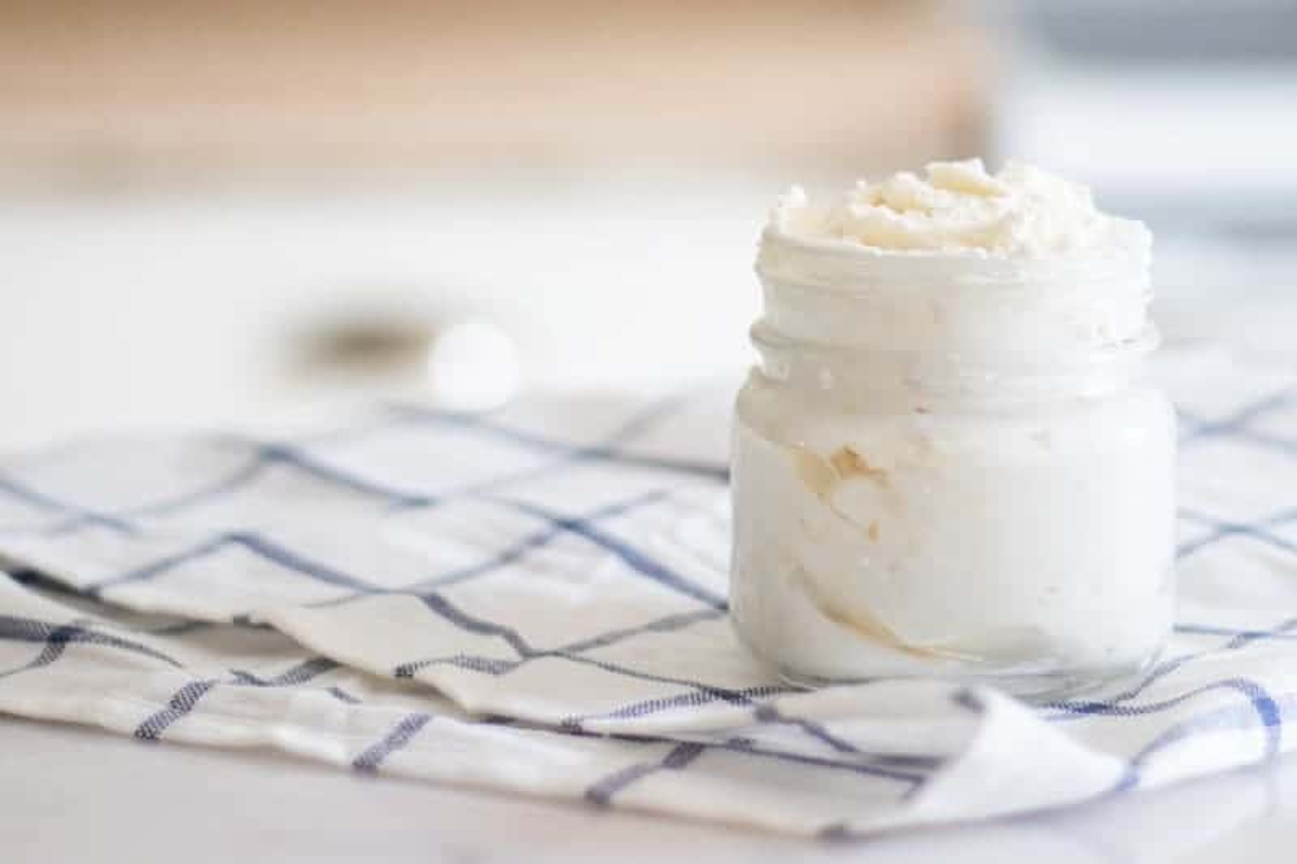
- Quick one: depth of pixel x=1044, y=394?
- 46.6 cm
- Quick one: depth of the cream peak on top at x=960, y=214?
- 46.9 cm
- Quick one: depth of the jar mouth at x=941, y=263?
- 45.6 cm
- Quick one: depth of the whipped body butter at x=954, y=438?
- 46.1 cm
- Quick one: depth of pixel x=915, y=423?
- 46.2 cm
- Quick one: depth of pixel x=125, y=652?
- 49.9 cm
